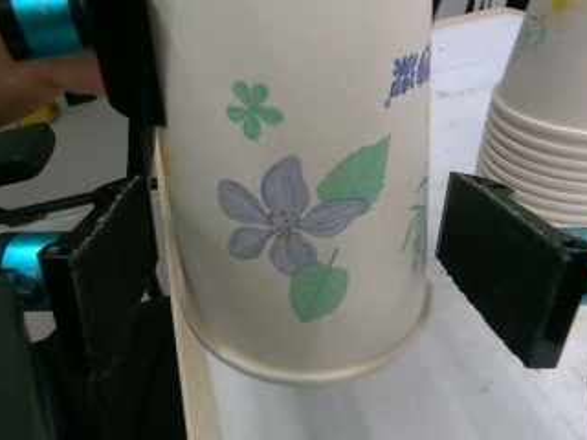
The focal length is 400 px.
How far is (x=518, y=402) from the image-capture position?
181mm

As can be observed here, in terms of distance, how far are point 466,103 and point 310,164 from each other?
382mm

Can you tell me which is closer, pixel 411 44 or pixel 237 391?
pixel 411 44

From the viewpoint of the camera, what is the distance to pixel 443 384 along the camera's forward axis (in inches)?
7.48

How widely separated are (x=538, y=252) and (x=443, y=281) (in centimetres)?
16.5

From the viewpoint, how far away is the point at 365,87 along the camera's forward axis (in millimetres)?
65

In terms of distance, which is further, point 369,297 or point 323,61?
point 369,297

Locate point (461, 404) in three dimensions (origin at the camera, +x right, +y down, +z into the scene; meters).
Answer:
(0.074, 0.082, 0.182)

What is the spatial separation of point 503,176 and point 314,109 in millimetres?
156

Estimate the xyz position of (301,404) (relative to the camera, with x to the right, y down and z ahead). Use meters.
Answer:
(0.004, 0.087, 0.187)

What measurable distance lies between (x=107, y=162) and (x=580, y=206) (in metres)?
1.71

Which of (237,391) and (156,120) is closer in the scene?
(156,120)

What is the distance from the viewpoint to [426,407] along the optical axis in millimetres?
182

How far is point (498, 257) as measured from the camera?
8.9 cm

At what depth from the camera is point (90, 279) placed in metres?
0.07

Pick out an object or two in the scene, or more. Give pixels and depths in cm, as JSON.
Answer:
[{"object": "white foam mat", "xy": [466, 385], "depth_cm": 18.8}]

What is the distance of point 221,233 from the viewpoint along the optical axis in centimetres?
7.6

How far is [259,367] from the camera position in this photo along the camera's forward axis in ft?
0.33
